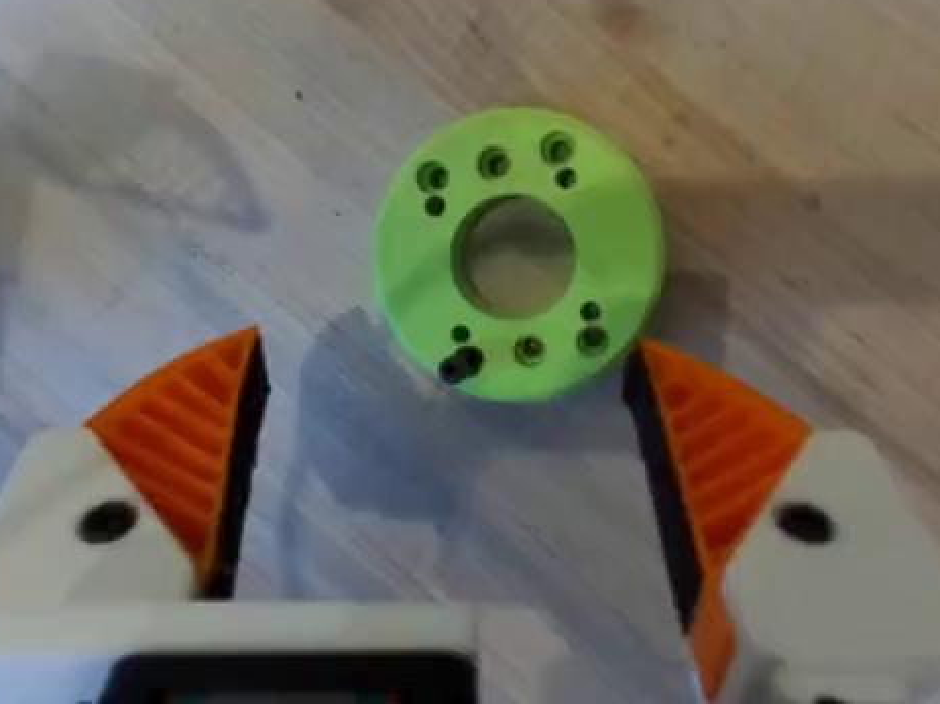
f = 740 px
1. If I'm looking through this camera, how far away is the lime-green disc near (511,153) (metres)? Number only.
0.219
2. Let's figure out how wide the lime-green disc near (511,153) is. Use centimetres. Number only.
8.6
